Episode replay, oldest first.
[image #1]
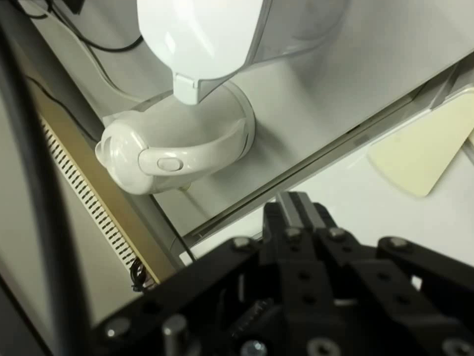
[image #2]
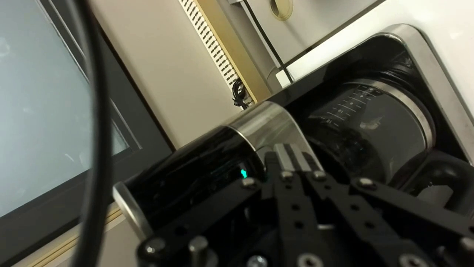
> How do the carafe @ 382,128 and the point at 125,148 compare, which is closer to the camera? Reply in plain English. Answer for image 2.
Between the carafe @ 382,128 and the point at 125,148, the one that comes first in depth is the carafe @ 382,128.
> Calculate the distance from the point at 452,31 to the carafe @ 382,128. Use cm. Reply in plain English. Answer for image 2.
Measured in 3D, the distance from the point at 452,31 to the carafe @ 382,128 is 12.7 cm.
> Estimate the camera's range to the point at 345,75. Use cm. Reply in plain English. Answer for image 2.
Measured from the camera, the point at 345,75 is 33.3 cm away.
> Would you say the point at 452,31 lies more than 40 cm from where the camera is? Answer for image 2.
nope
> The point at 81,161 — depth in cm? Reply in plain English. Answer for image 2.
The distance from the camera to the point at 81,161 is 55.4 cm.
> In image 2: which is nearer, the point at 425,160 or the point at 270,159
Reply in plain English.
Of the point at 425,160 and the point at 270,159, the one in front from the camera's view is the point at 270,159.
